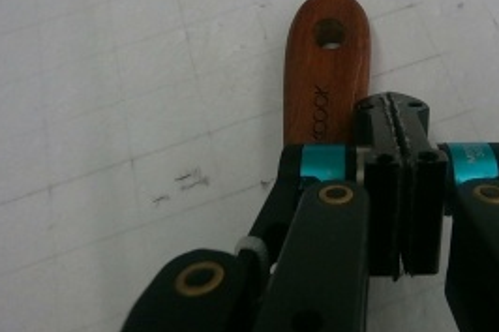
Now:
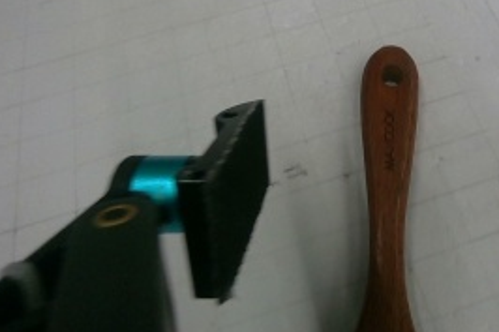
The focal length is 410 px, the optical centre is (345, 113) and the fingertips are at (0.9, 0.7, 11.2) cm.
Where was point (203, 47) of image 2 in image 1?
[76, 4]
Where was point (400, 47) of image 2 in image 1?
out of view
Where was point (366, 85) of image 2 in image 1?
[291, 49]
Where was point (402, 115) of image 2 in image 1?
[341, 92]
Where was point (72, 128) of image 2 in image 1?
out of view
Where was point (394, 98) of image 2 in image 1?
[331, 67]
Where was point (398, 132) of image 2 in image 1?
[334, 118]
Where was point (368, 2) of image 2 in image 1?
out of view
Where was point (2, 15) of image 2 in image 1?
out of view
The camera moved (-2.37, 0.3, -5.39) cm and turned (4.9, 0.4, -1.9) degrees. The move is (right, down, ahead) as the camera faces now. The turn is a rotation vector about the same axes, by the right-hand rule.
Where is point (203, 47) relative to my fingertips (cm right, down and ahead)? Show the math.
Same point in image 1: (76, 4)
Lens distortion: small
Corrected for the turn = (76, 4) rotated by (-4.9, -0.4, 1.9) degrees = (80, 32)
Shift in x = 80 - 203 = -123 px
Pixels from centre = 80 - 345 = -265 px
Depth = (focal length * move right - pixels from centre * move ahead) / shift = (410 * (-2.37) - (-265) * (-5.39)) / (-123) = (-971.7 - 1428.35) / (-123) = -2400.05 / (-123) = 19.5 cm
Right of the camera = (x - centre x) * depth / focal length = (203 - 345) * 19.5 / 410 = -6.8 cm
Down from the camera = (y - centre y) * depth / focal length = (47 - 113) * 19.5 / 410 = -3.1 cm
Offset = (right, down, depth) - fingertips = (-6.8, -3.1, 19.5) - (0.9, 0.7, 11.2) = (-7.7, -3.8, 8.3) cm
Between the fingers? no
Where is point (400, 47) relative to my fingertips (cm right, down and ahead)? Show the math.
Same point in image 1: out of view, so can't triangulate
Estimated depth: about 17.4 cm
Right of the camera = (x - centre x) * depth / focal length = (400 - 345) * 17.4 / 410 = 2.3 cm
Down from the camera = (y - centre y) * depth / focal length = (47 - 113) * 17.4 / 410 = -2.8 cm
Offset = (right, down, depth) - fingertips = (2.3, -2.8, 17.4) - (0.9, 0.7, 11.2) = (1.4, -3.5, 6.2) cm
Between the fingers? no
